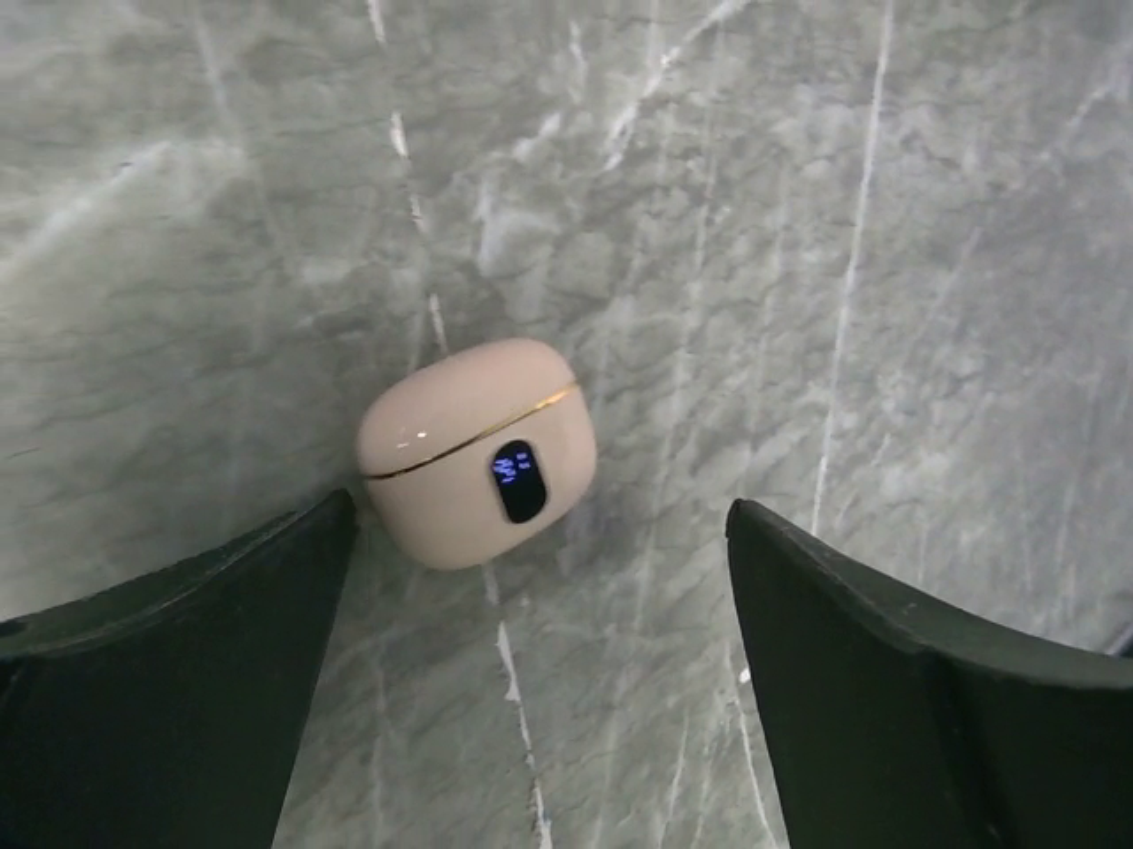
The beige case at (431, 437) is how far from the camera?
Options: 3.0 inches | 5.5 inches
5.5 inches
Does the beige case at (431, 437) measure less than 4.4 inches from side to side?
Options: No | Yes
Yes
